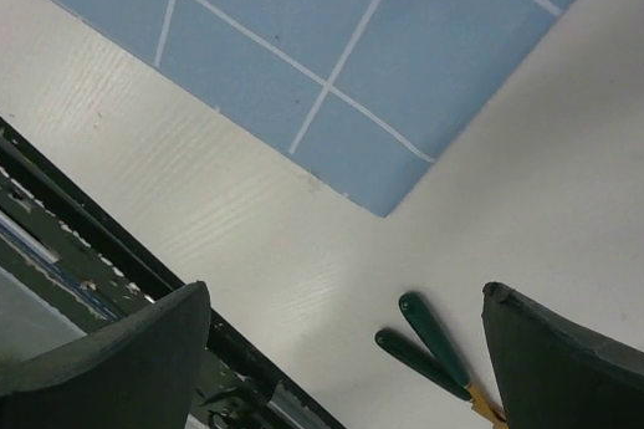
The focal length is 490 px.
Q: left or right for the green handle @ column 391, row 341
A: right
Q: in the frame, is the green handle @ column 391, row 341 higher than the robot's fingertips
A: no
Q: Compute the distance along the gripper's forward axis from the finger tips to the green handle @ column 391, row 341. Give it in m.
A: 0.068 m
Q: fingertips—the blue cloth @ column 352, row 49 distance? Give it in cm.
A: 12.0 cm
